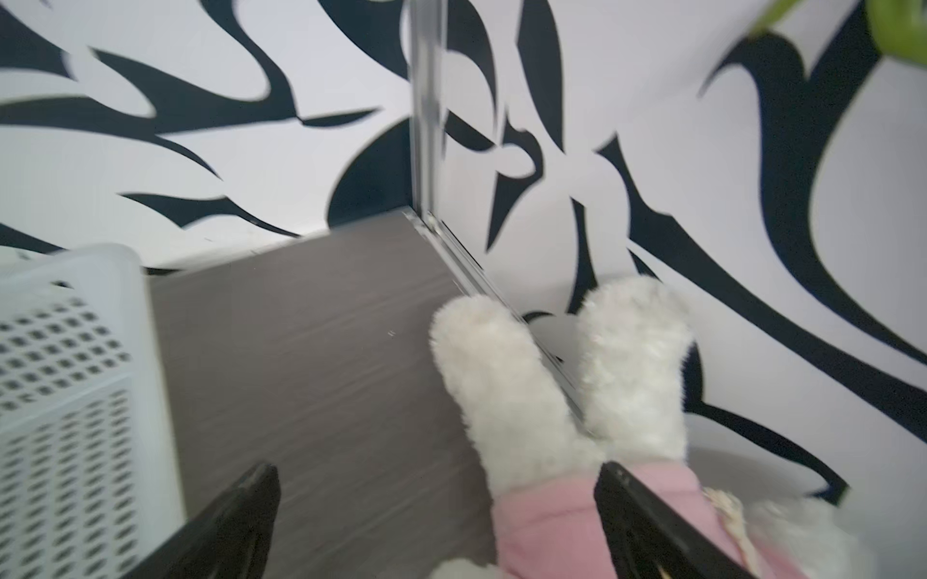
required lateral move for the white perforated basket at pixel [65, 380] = left
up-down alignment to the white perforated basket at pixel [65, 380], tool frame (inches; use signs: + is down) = 3.3
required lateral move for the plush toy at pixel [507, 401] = right
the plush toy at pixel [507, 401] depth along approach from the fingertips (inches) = 3.4
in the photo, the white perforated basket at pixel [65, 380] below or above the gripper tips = above
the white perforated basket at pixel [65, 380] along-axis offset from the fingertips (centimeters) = 13.3
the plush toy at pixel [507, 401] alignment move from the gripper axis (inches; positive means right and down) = (1.4, 2.2)
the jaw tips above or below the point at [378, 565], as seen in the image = above
